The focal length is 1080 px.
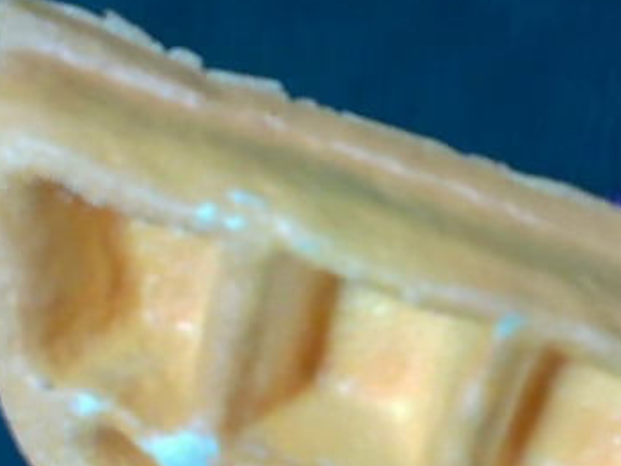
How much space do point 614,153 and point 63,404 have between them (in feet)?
0.68

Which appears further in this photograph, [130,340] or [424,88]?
[424,88]

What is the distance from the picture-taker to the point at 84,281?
8.4 centimetres

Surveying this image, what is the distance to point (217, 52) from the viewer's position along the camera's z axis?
27.4cm

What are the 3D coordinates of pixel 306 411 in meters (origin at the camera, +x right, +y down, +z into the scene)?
(0.000, 0.014, 0.084)

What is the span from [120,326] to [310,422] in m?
0.02

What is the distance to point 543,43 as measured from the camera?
10.40 inches

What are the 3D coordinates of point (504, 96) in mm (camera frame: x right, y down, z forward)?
(48, -34, 267)

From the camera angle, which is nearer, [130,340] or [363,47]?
[130,340]

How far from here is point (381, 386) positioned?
83 mm

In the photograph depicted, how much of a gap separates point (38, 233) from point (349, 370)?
2.6 cm

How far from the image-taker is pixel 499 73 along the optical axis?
0.27 metres

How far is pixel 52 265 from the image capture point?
0.269 feet

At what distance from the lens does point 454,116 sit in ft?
0.88

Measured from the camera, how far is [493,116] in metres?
0.27

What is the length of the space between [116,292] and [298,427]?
0.02 meters

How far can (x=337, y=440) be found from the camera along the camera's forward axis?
3.29 inches

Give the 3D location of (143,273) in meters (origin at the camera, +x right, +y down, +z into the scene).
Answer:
(-0.013, 0.003, 0.084)

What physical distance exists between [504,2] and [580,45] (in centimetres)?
2.1
